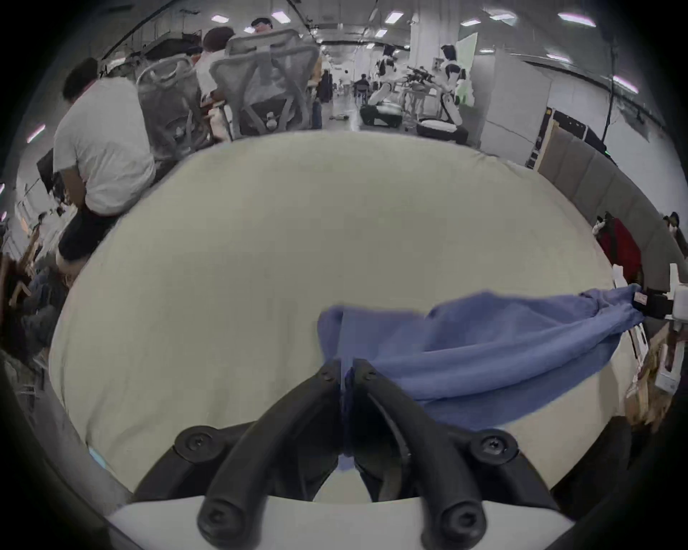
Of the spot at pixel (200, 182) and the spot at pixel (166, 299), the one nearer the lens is the spot at pixel (166, 299).
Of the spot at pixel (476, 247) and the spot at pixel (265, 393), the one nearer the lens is the spot at pixel (265, 393).
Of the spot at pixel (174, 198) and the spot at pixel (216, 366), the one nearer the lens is the spot at pixel (216, 366).
